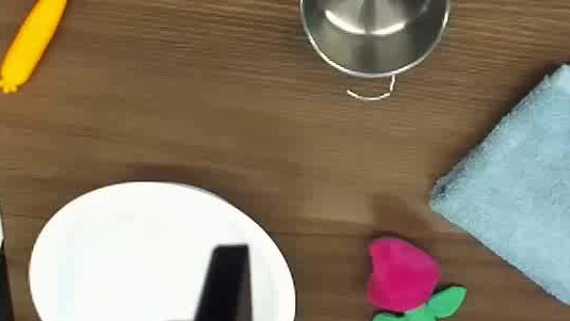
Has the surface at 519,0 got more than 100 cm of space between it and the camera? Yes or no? No.
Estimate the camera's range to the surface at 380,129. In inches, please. It's about 23.9 in away.
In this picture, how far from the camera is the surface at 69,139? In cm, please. Approximately 64.2 cm.
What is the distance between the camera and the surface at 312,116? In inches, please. Roughly 24.0 in from the viewpoint.
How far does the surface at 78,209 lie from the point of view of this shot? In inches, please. Somewhere near 23.2 in.
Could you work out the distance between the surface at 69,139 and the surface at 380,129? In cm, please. About 25.0 cm apart.
